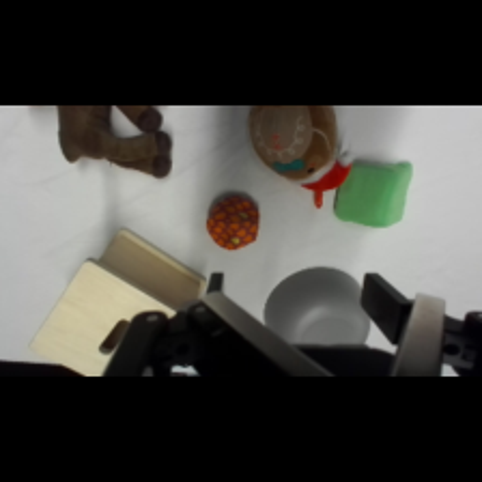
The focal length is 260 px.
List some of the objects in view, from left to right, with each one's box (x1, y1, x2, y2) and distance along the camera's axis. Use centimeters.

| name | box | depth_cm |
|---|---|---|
| dark brown stuffed animal | [58, 105, 172, 179] | 30.2 |
| orange patterned ball | [207, 196, 260, 250] | 32.8 |
| brown gingerbread plush toy | [250, 105, 351, 209] | 26.8 |
| gray bowl | [265, 269, 370, 346] | 40.8 |
| green block | [336, 161, 413, 228] | 33.7 |

